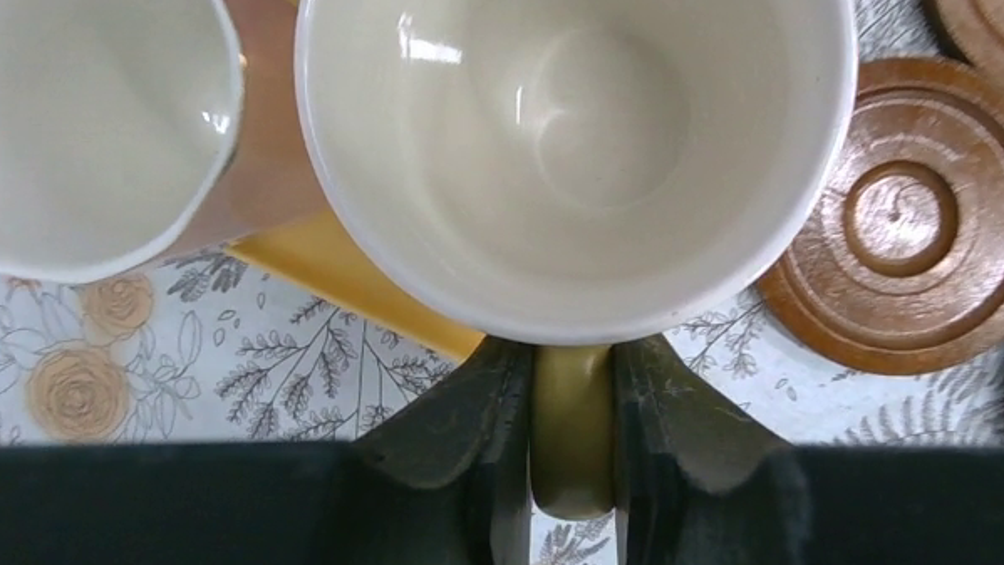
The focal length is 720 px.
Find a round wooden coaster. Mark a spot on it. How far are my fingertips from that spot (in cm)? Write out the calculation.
Where the fingertips would meet: at (584, 323), depth ≈ 14.9 cm
Round wooden coaster: at (909, 275), depth ≈ 25.0 cm
Forward = object depth - fingertip depth = 25.0 - 14.9 = 10.1 cm
Right of the fingertips ≈ 11.1 cm
Down from the fingertips ≈ -0.4 cm
Straight-line distance = sqrt(forward^2 + right^2 + down^2) = sqrt(10.1^2 + 11.1^2 + (-0.4)^2) = 15.0 cm
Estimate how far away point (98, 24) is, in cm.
17.5
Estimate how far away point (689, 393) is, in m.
0.094
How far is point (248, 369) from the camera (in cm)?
26.5
